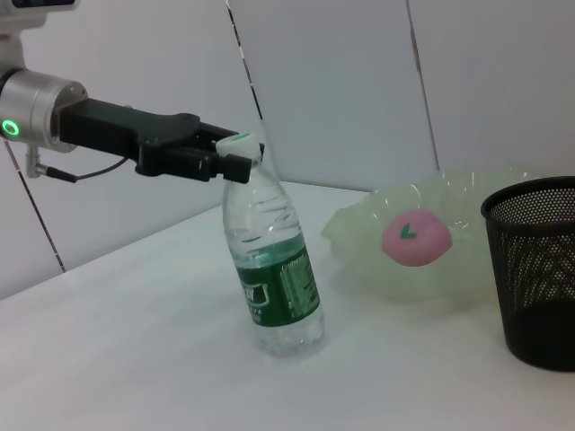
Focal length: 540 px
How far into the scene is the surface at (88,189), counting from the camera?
approximately 33.6 in
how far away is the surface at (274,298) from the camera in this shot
approximately 17.1 in
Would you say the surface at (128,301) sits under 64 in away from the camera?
yes
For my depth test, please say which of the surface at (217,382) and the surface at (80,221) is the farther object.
the surface at (80,221)
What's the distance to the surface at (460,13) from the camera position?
approximately 22.2 in
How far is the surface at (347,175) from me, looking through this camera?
approximately 33.1 in
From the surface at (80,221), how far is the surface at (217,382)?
approximately 20.1 in
